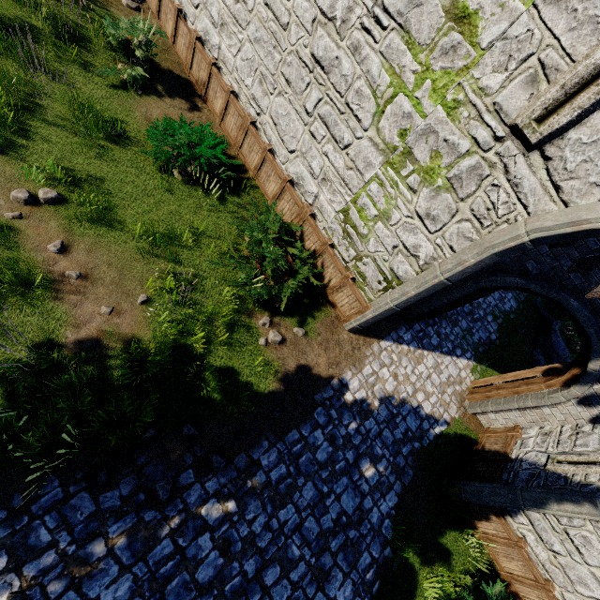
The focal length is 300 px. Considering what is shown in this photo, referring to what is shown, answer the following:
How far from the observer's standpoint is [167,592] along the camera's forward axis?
4445 mm

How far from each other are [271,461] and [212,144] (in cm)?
760

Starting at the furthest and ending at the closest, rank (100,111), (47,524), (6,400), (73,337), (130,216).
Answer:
(100,111) → (130,216) → (73,337) → (6,400) → (47,524)

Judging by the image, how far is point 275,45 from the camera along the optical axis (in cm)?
687

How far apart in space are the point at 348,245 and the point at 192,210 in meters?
3.91

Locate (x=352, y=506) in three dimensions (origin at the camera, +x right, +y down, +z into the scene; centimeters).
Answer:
(112, 436, 632)

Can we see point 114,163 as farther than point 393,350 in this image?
No

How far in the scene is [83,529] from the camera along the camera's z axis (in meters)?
4.29

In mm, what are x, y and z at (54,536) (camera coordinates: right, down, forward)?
(-3377, 3261, 4133)

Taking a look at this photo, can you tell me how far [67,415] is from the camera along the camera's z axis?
4.37 meters

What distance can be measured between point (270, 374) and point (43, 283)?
4502 millimetres

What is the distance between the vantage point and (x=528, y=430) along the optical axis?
8.24 m

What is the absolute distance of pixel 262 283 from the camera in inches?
252

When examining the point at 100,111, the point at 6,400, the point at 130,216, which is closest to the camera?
the point at 6,400

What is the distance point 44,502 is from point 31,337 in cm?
244

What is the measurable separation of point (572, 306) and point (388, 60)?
247 inches

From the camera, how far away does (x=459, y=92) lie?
4.73 meters

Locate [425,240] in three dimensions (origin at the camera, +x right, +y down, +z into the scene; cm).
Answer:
(249, -118, 597)

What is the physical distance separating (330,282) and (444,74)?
4775 mm

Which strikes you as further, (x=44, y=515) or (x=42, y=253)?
(x=42, y=253)

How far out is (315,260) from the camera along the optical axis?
8.17 m

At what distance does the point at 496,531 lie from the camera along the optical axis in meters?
7.09

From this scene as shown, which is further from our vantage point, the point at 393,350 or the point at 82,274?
the point at 393,350
